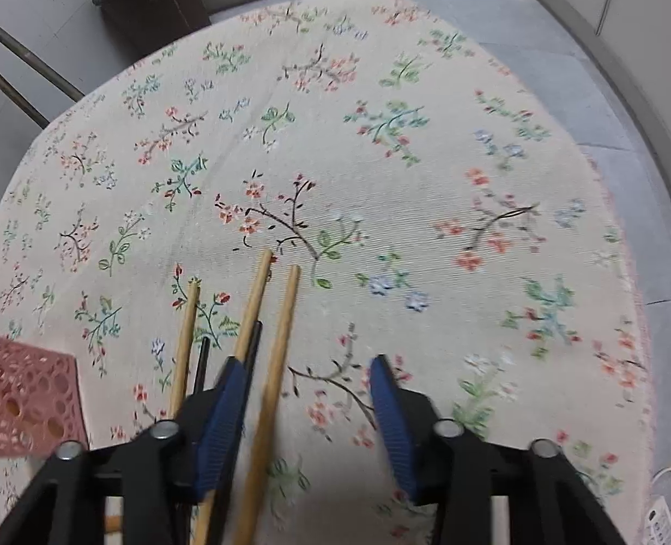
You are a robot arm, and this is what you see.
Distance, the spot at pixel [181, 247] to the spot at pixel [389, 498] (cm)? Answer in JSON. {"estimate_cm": 17.0}
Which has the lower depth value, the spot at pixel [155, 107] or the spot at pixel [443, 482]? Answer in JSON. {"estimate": "spot at pixel [443, 482]"}
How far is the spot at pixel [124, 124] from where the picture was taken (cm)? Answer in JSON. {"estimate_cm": 22.0}
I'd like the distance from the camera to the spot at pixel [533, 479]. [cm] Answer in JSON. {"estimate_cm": 5.7}
